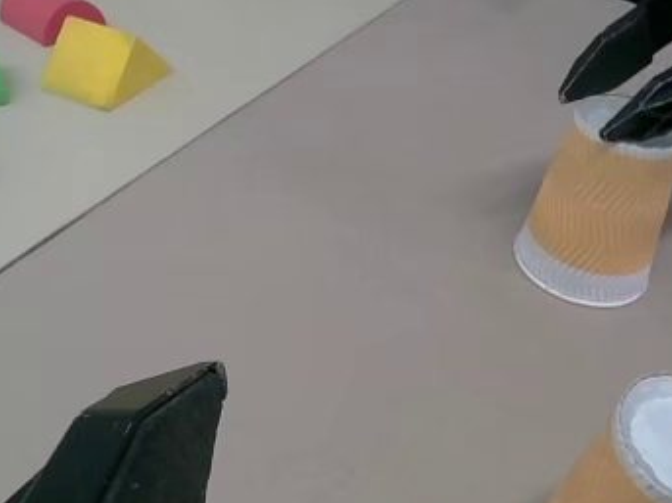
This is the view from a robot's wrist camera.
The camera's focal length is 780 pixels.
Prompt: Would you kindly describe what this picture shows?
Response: Two orange and white ridged cups stand on a grey surface near black gripper fingers, with a few colourful blocks on a pale surface at the upper left.

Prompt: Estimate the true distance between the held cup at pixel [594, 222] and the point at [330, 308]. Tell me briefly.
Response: Approximately 129 mm.

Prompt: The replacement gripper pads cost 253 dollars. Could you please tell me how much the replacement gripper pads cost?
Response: 253 dollars

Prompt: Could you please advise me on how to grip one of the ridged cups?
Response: Gently, without crushing its sides.

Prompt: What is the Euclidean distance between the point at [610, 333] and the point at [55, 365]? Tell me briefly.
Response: About 241 mm apart.

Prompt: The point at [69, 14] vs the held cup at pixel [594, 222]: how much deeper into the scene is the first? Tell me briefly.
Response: Close to 177 mm.

